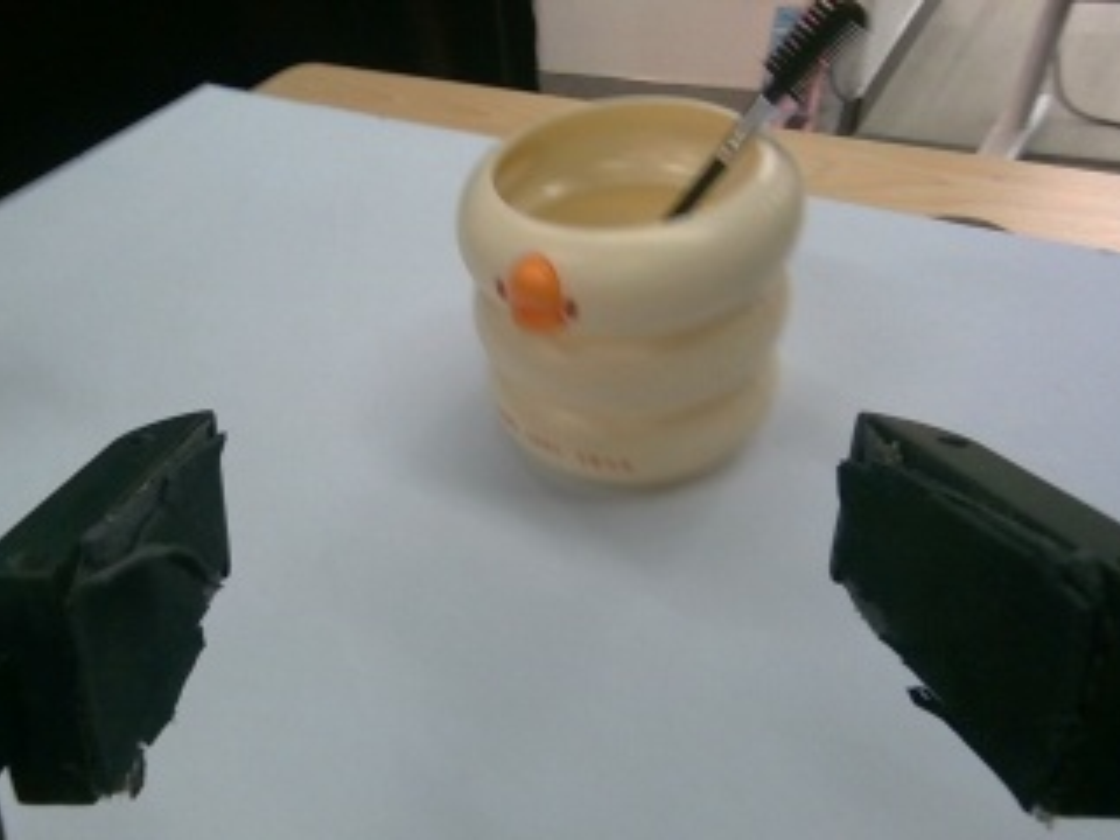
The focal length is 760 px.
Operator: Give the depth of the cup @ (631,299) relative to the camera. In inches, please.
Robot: approximately 7.9 in
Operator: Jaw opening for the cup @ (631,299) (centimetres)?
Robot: approximately 9.0 cm
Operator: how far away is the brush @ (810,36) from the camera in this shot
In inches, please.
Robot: approximately 8.0 in
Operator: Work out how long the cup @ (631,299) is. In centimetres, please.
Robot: approximately 12.9 cm
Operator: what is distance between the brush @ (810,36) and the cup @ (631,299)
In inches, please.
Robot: approximately 3.4 in
